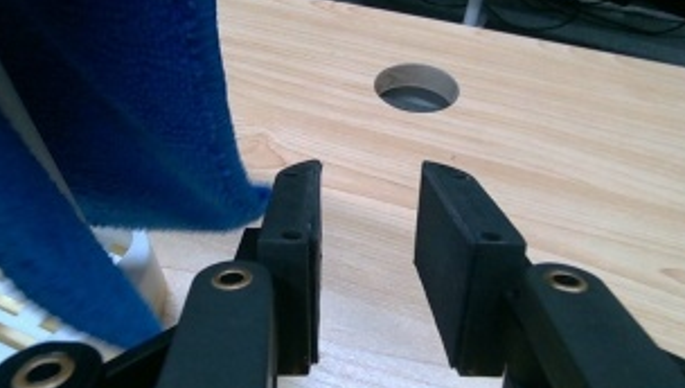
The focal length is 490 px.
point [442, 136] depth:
26 cm
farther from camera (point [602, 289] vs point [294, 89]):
point [294, 89]
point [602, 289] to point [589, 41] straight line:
173 cm
